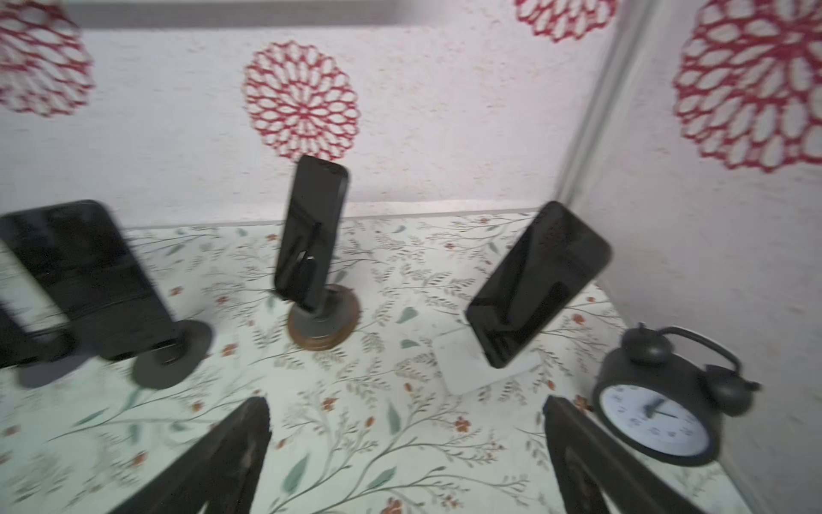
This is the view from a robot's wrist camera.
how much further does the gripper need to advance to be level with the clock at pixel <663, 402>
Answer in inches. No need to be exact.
4
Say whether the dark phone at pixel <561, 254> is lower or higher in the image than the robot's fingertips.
higher
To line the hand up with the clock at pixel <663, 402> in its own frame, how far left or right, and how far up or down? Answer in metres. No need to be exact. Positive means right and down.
[0.21, 0.12]
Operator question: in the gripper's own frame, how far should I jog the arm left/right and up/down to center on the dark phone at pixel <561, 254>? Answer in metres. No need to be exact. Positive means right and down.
[0.13, 0.02]
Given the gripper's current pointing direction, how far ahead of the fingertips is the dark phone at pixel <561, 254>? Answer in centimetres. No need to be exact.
14
